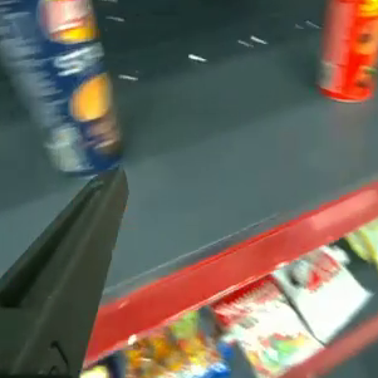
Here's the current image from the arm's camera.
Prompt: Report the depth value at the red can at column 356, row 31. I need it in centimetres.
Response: 42.4

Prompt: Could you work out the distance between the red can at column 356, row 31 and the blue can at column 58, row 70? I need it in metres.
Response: 0.300

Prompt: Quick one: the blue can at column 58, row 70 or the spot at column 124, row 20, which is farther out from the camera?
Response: spot at column 124, row 20

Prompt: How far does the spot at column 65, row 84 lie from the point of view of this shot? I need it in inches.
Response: 14.6

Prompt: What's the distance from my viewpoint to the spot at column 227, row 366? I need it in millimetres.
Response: 670

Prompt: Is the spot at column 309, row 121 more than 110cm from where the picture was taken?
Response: No

